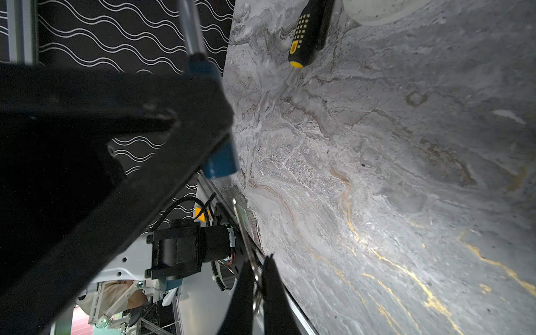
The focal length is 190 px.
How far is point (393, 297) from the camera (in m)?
0.156
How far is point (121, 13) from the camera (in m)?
0.430
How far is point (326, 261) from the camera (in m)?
0.211
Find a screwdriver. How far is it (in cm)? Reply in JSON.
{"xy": [313, 21], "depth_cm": 22.6}
